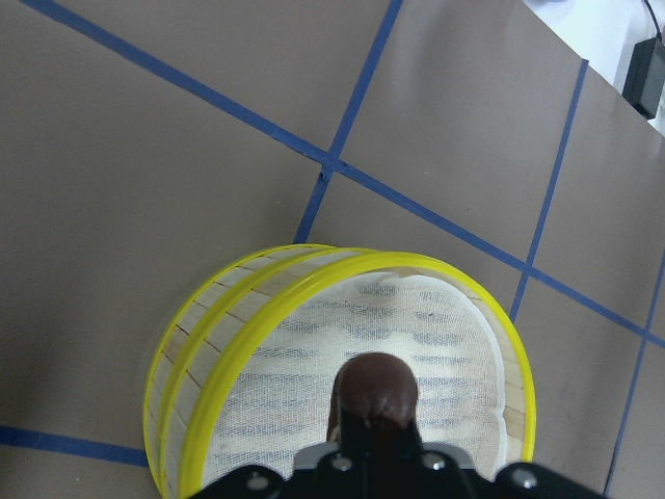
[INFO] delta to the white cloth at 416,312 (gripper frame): 3.9 cm right; 0.3 cm up; 14.6 cm forward
